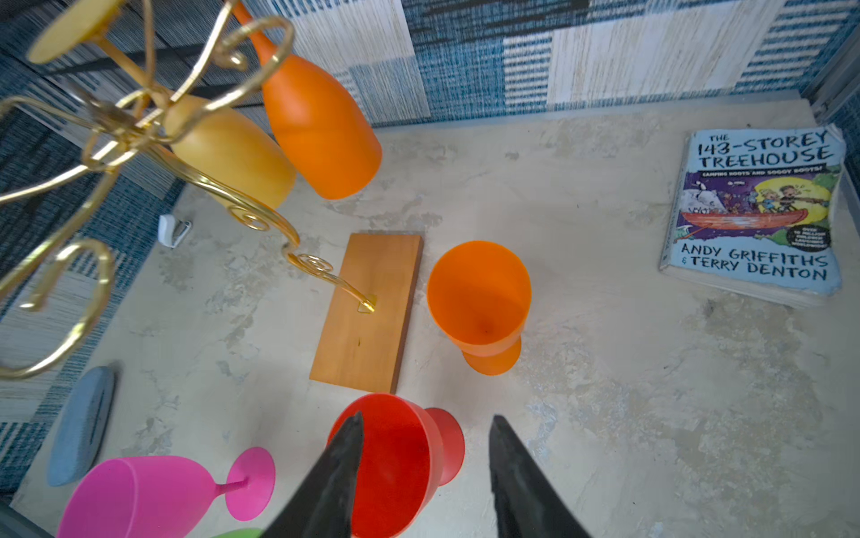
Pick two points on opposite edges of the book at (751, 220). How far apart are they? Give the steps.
Actual span: about 19.8 cm
Edges: (749, 295), (755, 129)
Span in the image = sqrt((755 - 749)^2 + (295 - 129)^2) = 166 px
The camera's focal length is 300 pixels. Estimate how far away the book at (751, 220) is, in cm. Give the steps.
Distance = focal length * actual span / span in the image = 300 * 19.8 / 166 = 35.8 cm
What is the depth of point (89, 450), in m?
0.465
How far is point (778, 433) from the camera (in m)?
0.281
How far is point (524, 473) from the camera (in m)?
0.071
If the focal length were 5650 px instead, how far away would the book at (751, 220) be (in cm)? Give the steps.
Distance = focal length * actual span / span in the image = 5650 * 19.8 / 166 = 673.9 cm
